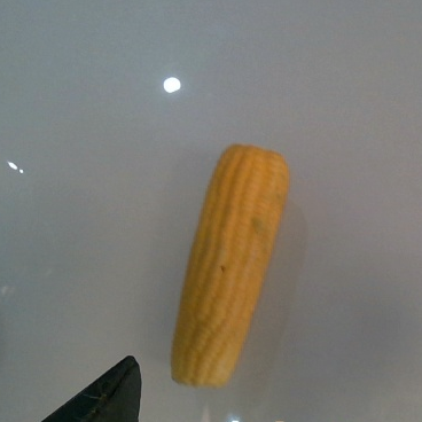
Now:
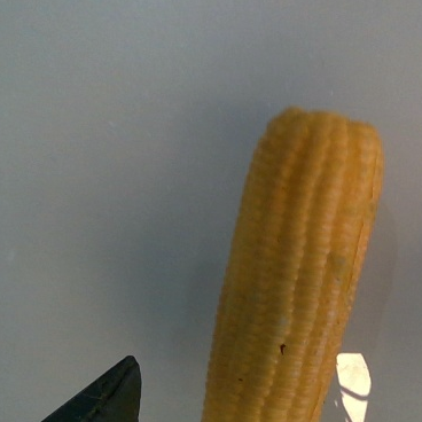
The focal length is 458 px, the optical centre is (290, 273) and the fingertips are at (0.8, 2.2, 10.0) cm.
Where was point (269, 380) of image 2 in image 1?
[214, 287]
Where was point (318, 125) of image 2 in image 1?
[247, 150]
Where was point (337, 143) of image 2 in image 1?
[257, 159]
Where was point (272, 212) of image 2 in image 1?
[219, 195]
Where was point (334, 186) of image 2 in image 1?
[254, 181]
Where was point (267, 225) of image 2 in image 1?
[217, 202]
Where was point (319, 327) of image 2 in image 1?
[245, 259]
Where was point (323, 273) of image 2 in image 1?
[248, 228]
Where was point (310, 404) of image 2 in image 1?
[239, 306]
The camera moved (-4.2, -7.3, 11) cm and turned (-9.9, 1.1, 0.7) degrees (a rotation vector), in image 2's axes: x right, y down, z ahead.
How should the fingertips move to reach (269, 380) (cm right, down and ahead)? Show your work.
In image 1: (214, 287)
Lens distortion: small
Corrected for the turn = (214, 287) rotated by (9.9, -1.1, -0.7) degrees = (204, 208)
Shift in y = 208 - 380 = -172 px
Pixels from centre = 208 - 273 = -65 px
Depth = (focal length * move down - pixels from centre * move ahead) / shift = (458 * (-7.3) - (-65) * 11) / (-172) = (-3343.4 - (-715)) / (-172) = -2628.4 / (-172) = 15.3 cm
Right of the camera = (x - centre x) * depth / focal length = (269 - 290) * 15.3 / 458 = -0.7 cm
Down from the camera = (y - centre y) * depth / focal length = (380 - 273) * 15.3 / 458 = 3.6 cm
From the fingertips = (right, down, depth) - fingertips = (-0.7, 3.6, 15.3) - (0.8, 2.2, 10.0) = (-1.5, 1.4, 5.3) cm
Between the fingers? no
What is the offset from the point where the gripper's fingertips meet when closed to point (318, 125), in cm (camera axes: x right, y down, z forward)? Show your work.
In image 1: (247, 150)
Lens distortion: small
Corrected for the turn = (247, 150) rotated by (9.9, -1.1, -0.7) degrees = (233, 60)
Shift in x = 233 - 318 = -85 px
Pixels from centre = 233 - 290 = -57 px
Depth = (focal length * move right - pixels from centre * move ahead) / shift = (458 * (-4.2) - (-57) * 11) / (-85) = (-1923.6 - (-627)) / (-85) = -1296.6 / (-85) = 15.3 cm
Right of the camera = (x - centre x) * depth / focal length = (318 - 290) * 15.3 / 458 = 0.9 cm
Down from the camera = (y - centre y) * depth / focal length = (125 - 273) * 15.3 / 458 = -4.9 cm
From the fingertips = (right, down, depth) - fingertips = (0.9, -4.9, 15.3) - (0.8, 2.2, 10.0) = (0.1, -7.1, 5.3) cm
Between the fingers? no
